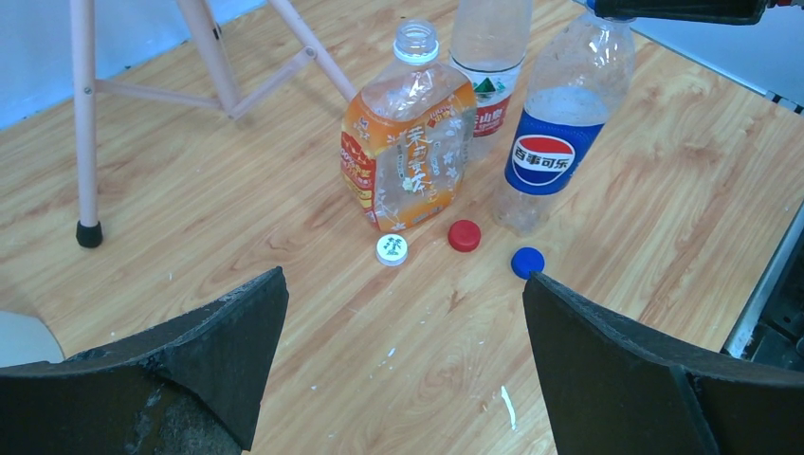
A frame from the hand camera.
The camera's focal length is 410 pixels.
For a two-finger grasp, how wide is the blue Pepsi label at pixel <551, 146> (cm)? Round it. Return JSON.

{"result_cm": 5}

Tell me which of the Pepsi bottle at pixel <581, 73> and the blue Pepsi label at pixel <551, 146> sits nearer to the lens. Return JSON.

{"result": "Pepsi bottle"}

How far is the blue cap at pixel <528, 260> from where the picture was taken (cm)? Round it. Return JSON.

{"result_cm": 39}

